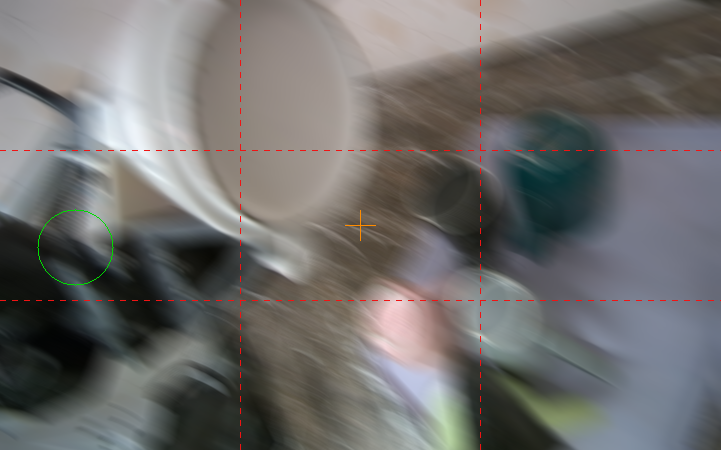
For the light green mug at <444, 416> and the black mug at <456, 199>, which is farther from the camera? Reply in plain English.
That's the black mug.

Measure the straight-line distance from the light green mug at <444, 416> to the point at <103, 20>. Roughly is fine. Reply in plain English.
Best guess: 76 cm.

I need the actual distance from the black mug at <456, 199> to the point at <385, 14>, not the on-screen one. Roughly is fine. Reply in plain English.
48 cm or so.

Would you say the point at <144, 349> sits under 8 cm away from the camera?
No

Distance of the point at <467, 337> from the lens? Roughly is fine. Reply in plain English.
Roughly 21 cm from the viewpoint.

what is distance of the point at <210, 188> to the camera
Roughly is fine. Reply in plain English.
Maybe 7 cm.

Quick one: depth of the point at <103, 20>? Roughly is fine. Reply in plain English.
45 cm.

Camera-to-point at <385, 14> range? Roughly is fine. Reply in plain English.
It's roughly 54 cm from the lens.

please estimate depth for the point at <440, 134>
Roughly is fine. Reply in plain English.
Its depth is about 46 cm.

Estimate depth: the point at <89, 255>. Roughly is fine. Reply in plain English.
Estimated at 13 cm.

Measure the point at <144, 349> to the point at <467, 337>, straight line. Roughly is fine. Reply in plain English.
Straight line: 22 cm.

